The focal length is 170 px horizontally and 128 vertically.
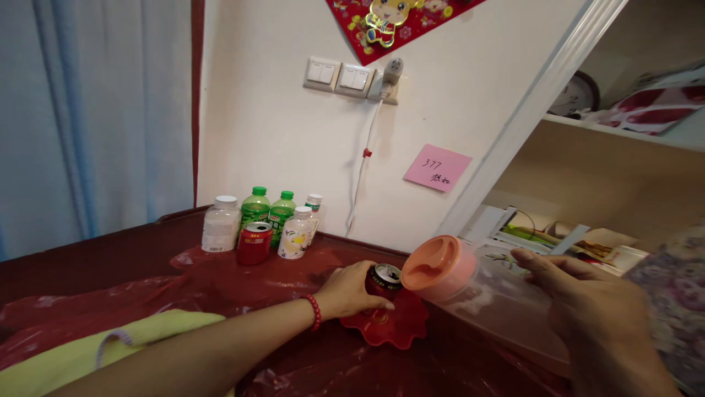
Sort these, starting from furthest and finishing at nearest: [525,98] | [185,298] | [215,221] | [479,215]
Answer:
[479,215] → [525,98] → [215,221] → [185,298]

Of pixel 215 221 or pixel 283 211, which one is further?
pixel 283 211

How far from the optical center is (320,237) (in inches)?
22.89

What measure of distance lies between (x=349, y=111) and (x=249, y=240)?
1.600 feet

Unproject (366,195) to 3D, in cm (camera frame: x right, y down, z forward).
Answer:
(6.1, -1.2, 54.2)

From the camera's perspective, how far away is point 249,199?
17.23 inches

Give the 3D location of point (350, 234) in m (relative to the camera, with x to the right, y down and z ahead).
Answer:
(0.014, 0.166, 0.601)

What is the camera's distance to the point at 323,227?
0.610 metres

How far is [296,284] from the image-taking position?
0.365 metres

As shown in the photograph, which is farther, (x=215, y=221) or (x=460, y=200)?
(x=460, y=200)

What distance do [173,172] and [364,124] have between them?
21.80 inches

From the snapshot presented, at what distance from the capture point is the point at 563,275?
0.172 m

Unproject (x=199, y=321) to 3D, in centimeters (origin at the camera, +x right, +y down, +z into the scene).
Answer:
(-19.6, 21.6, 23.2)

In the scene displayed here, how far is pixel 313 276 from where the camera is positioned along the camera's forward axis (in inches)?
15.72

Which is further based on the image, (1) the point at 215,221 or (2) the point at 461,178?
(2) the point at 461,178

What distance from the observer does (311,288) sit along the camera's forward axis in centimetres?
36.2

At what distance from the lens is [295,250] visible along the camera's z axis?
0.422m

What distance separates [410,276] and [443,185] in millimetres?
365

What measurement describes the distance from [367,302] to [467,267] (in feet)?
0.546

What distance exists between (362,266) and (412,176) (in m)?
0.352

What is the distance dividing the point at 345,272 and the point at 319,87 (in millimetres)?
577

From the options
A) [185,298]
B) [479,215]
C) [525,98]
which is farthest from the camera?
[479,215]

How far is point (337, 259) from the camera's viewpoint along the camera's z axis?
482 millimetres
